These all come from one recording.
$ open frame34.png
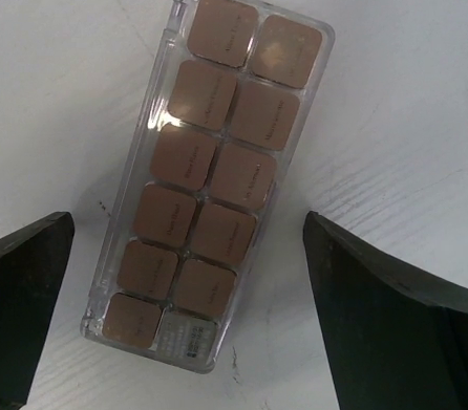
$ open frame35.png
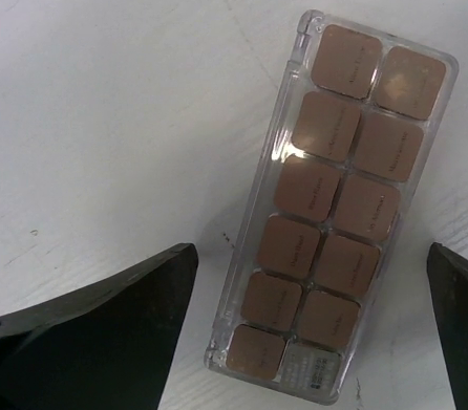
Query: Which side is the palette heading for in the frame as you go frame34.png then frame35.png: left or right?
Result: Right.
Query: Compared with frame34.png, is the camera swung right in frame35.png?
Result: No.
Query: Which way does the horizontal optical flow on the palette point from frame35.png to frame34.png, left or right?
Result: Left.
